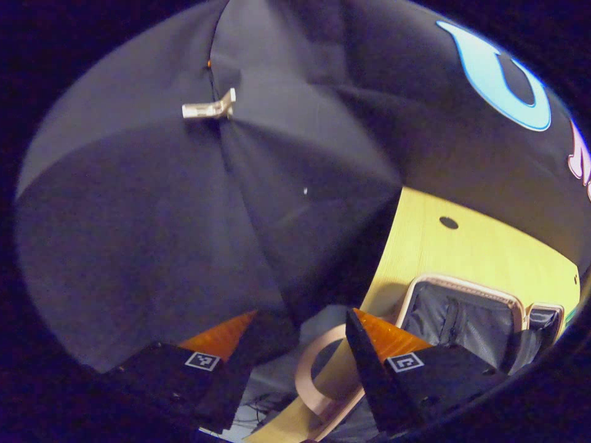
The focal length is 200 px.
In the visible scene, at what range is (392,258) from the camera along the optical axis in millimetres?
301

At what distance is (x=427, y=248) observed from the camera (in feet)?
1.031

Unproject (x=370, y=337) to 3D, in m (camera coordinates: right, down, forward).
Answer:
(0.042, 0.076, 0.091)

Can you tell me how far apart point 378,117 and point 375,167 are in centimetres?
14.7

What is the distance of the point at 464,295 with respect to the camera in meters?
0.162

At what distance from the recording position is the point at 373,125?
38.2 cm

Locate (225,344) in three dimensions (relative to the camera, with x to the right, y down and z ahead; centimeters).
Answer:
(-4.1, 7.6, 8.5)

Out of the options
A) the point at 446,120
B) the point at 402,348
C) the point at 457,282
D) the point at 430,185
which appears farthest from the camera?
the point at 430,185

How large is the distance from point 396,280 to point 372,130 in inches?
14.56

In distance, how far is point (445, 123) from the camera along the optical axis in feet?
0.925

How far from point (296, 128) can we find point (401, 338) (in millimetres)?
411

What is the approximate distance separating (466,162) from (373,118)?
0.255 meters

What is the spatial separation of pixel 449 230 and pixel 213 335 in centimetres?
47.5

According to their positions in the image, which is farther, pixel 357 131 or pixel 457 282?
pixel 357 131

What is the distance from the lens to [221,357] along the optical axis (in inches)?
2.74

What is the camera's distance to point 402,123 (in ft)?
1.139

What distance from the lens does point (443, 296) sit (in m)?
0.170

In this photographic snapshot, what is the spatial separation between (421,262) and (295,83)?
0.468m

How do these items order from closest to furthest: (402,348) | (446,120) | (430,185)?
(402,348) < (446,120) < (430,185)

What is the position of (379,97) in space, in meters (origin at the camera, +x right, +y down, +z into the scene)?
(0.172, -0.306, 0.320)

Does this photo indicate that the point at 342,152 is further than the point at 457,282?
Yes

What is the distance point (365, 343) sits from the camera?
0.085 metres
